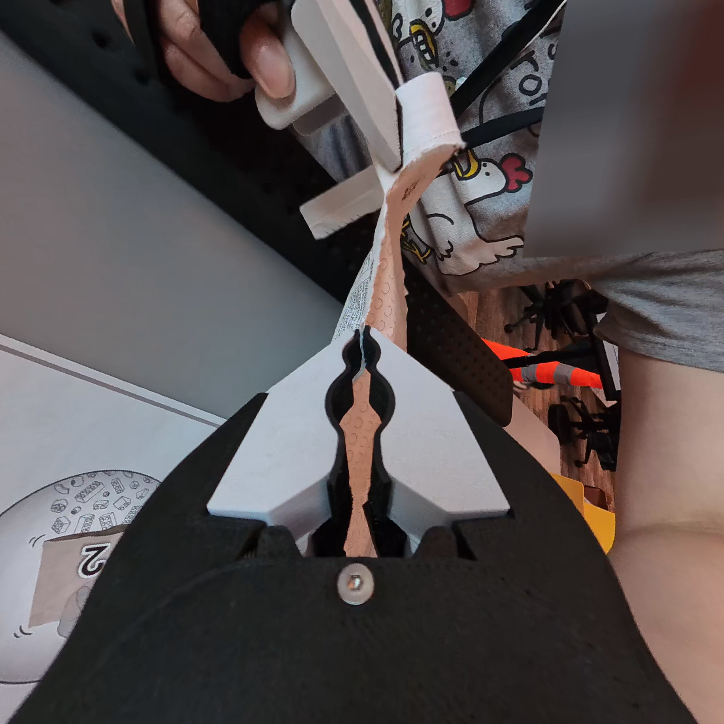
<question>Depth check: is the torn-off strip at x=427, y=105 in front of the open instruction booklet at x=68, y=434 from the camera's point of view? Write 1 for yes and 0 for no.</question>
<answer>1</answer>
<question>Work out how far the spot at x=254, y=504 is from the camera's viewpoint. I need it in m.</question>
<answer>~0.066 meters</answer>
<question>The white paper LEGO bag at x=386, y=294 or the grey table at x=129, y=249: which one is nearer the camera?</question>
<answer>the white paper LEGO bag</answer>
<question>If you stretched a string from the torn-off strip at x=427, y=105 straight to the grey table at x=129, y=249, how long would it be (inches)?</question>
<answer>~7.1 inches</answer>
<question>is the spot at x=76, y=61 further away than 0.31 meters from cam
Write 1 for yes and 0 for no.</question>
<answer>0</answer>
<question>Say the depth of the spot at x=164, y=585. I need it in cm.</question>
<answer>~5.4 centimeters</answer>
